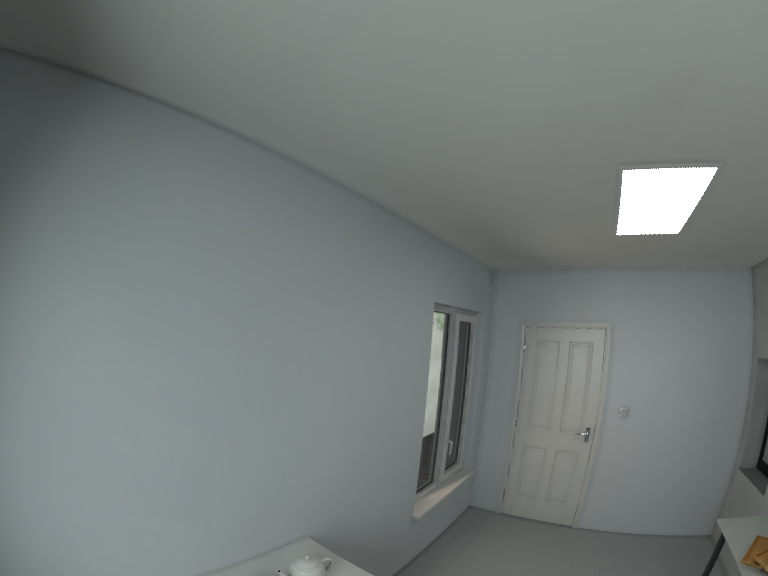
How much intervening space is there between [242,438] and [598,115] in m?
1.59

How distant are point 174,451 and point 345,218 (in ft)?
3.94

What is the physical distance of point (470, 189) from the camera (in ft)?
4.69

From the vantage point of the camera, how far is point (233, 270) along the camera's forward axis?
1.07m

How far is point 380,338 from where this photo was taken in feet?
5.70

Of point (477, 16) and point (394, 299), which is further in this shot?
point (394, 299)

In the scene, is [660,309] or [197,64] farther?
[660,309]

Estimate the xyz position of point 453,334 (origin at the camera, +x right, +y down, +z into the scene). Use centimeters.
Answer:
(56.8, 38.0, 266.8)

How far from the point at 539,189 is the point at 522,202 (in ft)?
0.57

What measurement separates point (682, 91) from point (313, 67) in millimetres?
991

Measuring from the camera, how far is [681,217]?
120.8cm

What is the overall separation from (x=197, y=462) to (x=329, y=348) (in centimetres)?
74.1

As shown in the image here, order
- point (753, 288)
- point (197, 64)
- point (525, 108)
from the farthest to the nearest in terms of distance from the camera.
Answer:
point (753, 288), point (525, 108), point (197, 64)

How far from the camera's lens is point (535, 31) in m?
0.52

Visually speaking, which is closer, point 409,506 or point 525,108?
point 525,108

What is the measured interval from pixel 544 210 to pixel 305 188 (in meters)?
1.17

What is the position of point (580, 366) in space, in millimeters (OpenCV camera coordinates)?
(1799, 719, 2630)

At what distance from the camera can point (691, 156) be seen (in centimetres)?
75.4

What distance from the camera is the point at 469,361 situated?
296.5 centimetres

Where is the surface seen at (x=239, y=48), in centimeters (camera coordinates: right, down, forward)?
(-35.9, -59.6, 62.4)

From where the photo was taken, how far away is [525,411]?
9.406 ft

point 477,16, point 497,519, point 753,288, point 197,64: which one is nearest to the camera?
point 477,16

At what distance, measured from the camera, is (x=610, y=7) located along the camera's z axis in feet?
1.25
